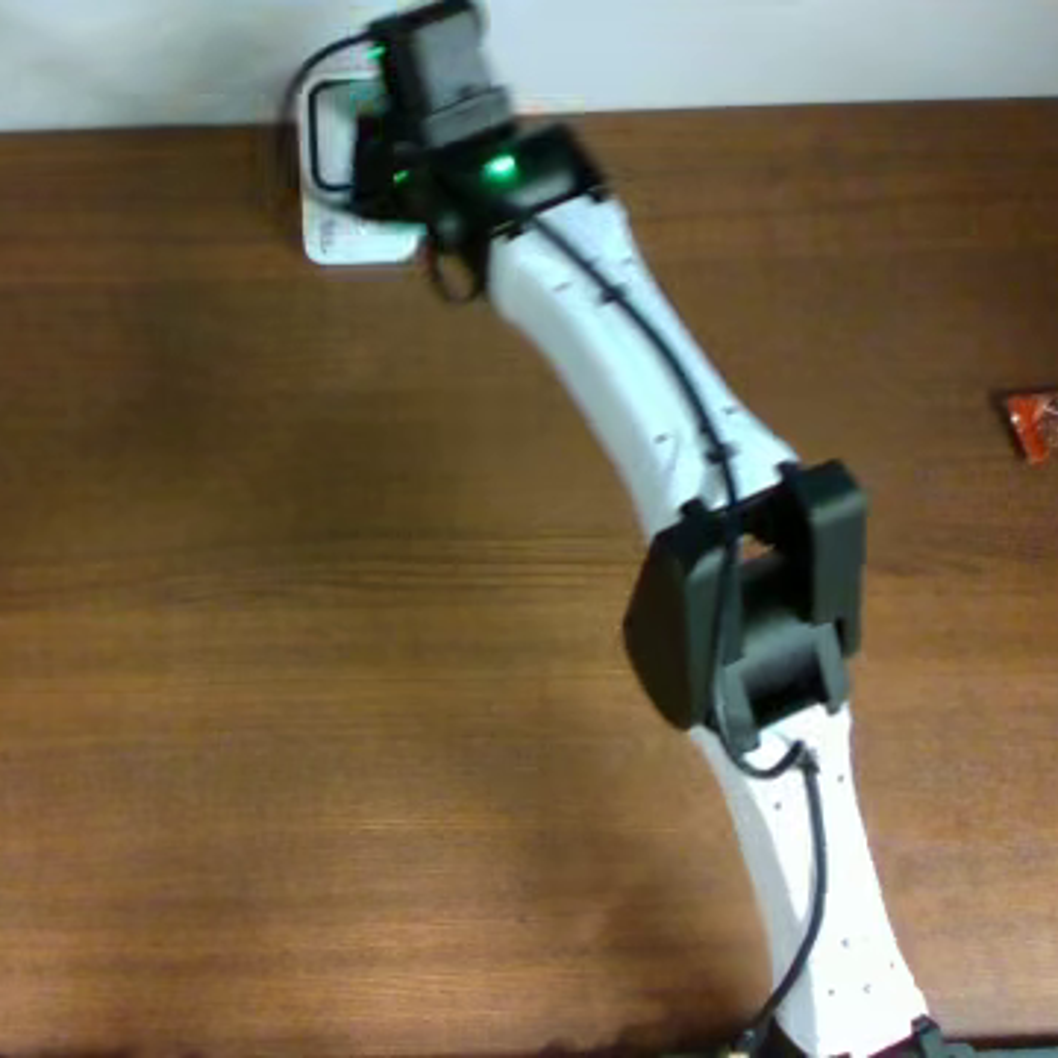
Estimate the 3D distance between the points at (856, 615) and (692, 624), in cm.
9.2
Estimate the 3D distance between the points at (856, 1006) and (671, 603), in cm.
24.8
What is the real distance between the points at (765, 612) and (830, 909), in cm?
15.7
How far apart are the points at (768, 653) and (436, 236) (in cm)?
26.3
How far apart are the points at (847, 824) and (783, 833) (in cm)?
3.5
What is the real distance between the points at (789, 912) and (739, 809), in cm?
5.5
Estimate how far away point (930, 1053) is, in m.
0.674
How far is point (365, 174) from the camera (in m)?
0.829
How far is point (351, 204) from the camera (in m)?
0.834
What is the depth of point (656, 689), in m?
0.642
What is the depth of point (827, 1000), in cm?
66.1
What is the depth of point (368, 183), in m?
0.831
